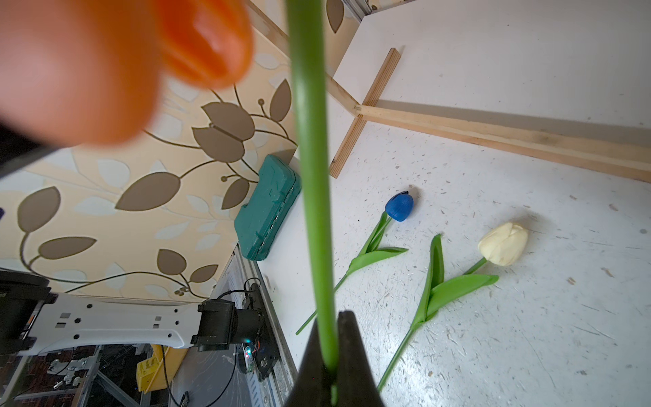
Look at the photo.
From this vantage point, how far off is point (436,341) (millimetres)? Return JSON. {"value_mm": 264}
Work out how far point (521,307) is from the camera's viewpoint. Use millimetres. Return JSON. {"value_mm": 221}
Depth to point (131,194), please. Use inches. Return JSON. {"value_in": 22.8}
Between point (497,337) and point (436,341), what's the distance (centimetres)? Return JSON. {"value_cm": 6.3}
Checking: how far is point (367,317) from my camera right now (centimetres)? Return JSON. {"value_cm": 33.8}
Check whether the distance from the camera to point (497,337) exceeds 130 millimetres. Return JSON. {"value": true}
